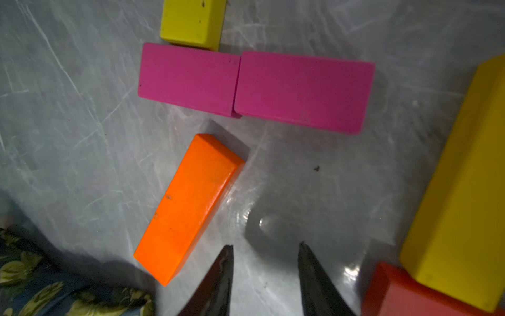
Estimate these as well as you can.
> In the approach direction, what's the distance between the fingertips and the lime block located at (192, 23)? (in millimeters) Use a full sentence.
The along-axis distance from the fingertips to the lime block located at (192, 23) works out to 48 mm.
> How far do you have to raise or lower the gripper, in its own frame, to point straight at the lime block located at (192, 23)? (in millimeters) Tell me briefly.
Shift 104 mm up.
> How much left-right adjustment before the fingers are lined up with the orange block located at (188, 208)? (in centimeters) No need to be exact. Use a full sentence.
The sideways correction needed to align the end effector with the orange block located at (188, 208) is 4 cm left.
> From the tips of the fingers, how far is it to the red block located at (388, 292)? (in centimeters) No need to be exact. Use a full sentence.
From the end effector fingertips to the red block located at (388, 292) it is 6 cm.
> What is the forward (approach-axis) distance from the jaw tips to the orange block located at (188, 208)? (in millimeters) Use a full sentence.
Ignoring sideways offset, the orange block located at (188, 208) is ahead of the fingertips along the tool axis by 14 mm.
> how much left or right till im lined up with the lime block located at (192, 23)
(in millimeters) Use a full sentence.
The lateral offset of the lime block located at (192, 23) from the gripper fingertips is 36 mm left.
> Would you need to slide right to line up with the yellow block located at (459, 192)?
yep
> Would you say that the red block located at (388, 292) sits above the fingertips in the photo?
Nope.
